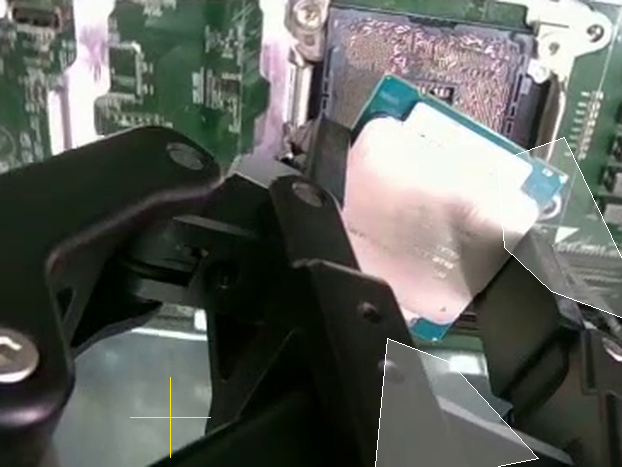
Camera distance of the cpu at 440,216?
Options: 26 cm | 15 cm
15 cm
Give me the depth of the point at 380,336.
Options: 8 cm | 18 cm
8 cm
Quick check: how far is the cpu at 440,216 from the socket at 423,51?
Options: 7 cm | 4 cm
7 cm
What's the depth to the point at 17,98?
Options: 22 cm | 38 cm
22 cm
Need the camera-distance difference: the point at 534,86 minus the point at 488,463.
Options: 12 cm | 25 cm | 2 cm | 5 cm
12 cm
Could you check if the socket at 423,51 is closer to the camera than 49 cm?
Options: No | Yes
Yes
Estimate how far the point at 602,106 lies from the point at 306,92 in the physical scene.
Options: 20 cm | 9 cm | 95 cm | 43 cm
9 cm
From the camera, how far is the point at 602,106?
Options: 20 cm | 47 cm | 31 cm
20 cm
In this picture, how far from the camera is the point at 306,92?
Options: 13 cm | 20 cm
20 cm
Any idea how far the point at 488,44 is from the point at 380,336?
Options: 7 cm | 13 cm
13 cm
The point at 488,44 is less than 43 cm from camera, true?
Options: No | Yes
Yes
